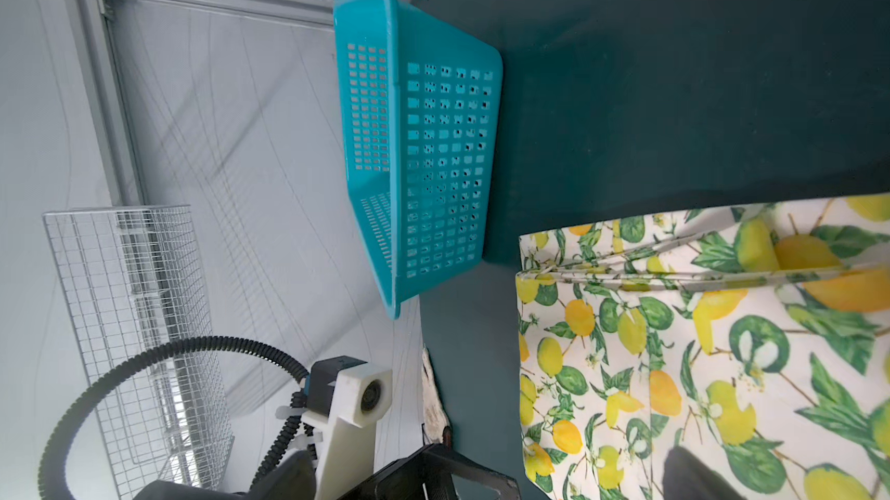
- If the lemon skirt at (732, 372) were knocked straight sideways toward the farther of the photo's left and right edges, which edge would it head for, left or right?
(a) left
(b) right
- (a) left
- Would you be wrong to say the lemon skirt at (732, 372) is in neither the centre nor the right of the picture?
(a) yes
(b) no
- (a) yes
